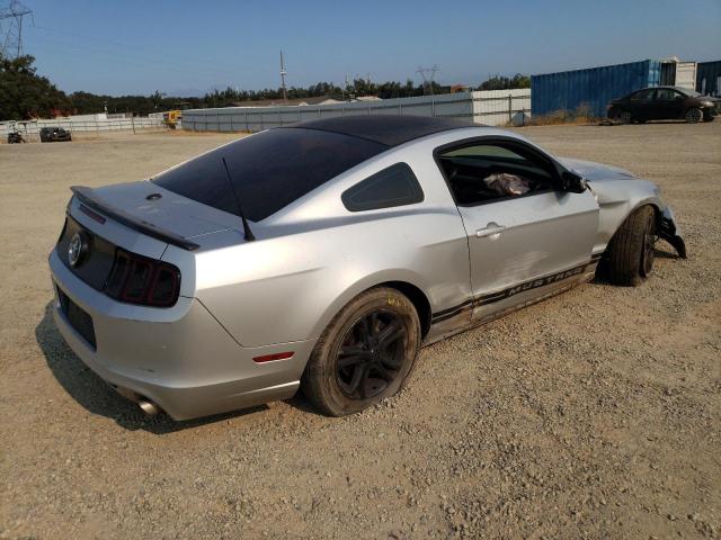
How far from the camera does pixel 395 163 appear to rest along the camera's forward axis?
332 centimetres

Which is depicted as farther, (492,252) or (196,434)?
(492,252)

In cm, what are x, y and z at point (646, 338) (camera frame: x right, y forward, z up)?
(192, 407, -46)

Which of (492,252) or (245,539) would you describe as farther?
(492,252)

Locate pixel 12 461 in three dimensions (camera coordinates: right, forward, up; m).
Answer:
(-1.62, 2.82, -0.90)

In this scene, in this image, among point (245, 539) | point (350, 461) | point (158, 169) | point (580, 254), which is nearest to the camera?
point (245, 539)

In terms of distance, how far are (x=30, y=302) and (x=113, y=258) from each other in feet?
8.60

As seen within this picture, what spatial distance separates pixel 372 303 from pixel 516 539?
49.4 inches

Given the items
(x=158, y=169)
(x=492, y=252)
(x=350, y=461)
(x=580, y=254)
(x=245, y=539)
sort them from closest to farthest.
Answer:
(x=245, y=539) → (x=350, y=461) → (x=492, y=252) → (x=580, y=254) → (x=158, y=169)

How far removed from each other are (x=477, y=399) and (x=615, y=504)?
3.17 feet

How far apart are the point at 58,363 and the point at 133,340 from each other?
4.95ft

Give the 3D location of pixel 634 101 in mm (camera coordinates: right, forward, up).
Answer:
(10176, 22438, 6248)

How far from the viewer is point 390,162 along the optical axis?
10.8 ft

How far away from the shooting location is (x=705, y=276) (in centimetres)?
519

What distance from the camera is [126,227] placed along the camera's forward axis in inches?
110

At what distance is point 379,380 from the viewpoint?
3293 millimetres

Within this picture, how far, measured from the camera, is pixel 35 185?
12.9 meters

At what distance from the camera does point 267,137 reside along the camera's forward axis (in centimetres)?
395

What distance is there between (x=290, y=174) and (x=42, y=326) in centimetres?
239

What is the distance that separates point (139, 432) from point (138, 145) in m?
26.0

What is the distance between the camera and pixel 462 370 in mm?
3695

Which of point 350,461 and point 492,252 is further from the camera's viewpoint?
point 492,252

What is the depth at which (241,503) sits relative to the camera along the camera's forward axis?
8.41 feet
